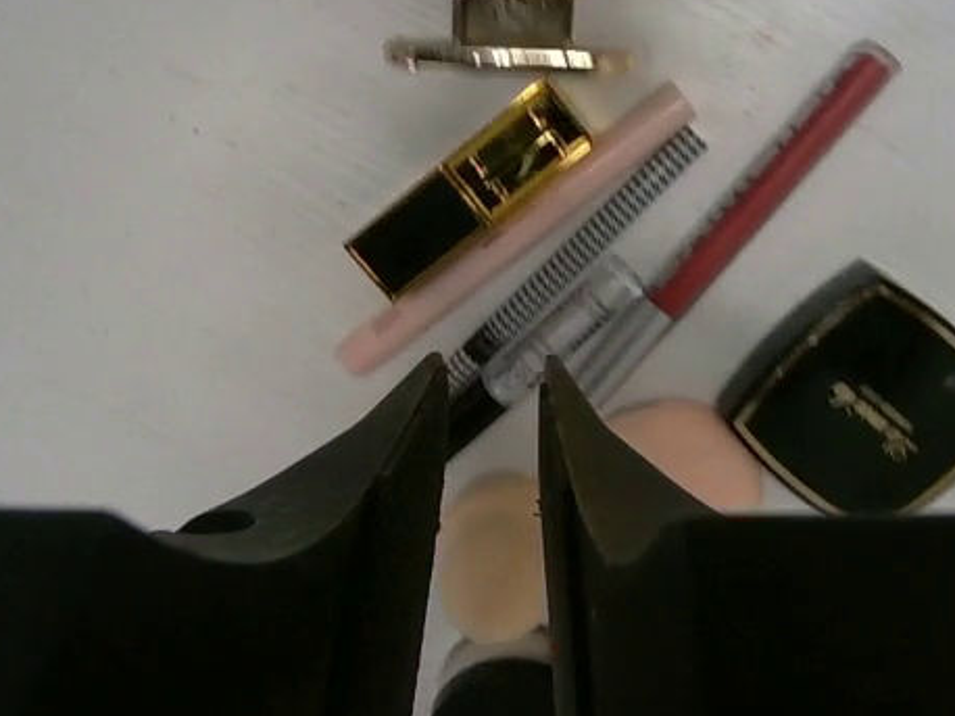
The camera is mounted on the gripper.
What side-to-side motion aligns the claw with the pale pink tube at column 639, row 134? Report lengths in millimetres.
Approximately 37 millimetres right.
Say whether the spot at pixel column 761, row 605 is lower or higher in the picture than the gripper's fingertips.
The spot at pixel column 761, row 605 is lower in the picture.
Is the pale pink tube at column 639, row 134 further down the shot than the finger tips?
No.
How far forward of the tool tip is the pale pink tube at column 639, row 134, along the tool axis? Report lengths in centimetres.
9.5 centimetres in the pointing direction.
